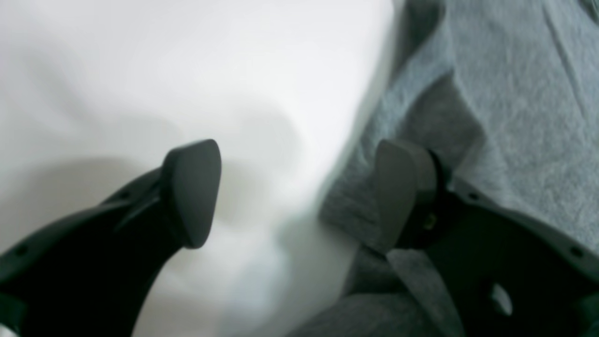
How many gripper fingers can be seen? Two fingers
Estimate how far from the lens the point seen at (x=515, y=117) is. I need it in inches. 6.9 inches
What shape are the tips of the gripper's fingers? The fingertips are rounded, like ovals.
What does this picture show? A dark grey piece of fabric lies partly folded on a plain white surface, with a black gripper reaching in from the bottom of the view.
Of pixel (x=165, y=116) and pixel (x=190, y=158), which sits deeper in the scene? pixel (x=165, y=116)
